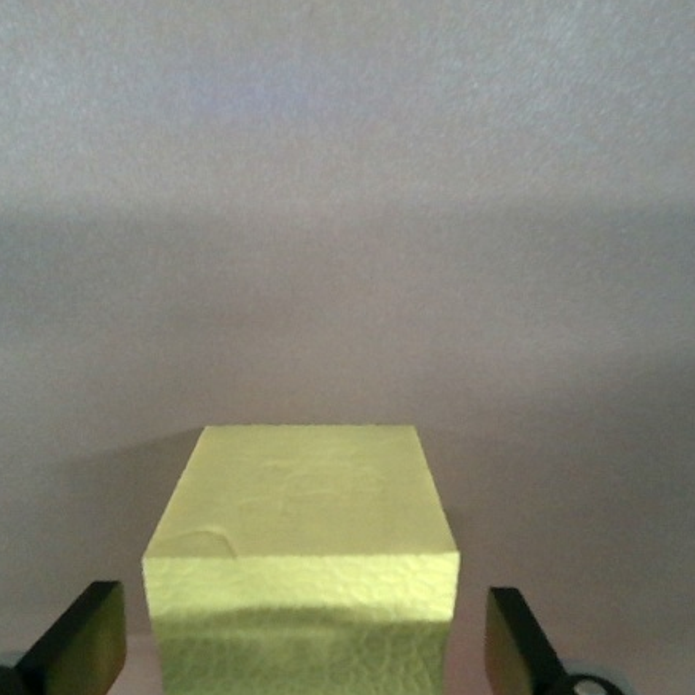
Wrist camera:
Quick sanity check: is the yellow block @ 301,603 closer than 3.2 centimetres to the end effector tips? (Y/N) N
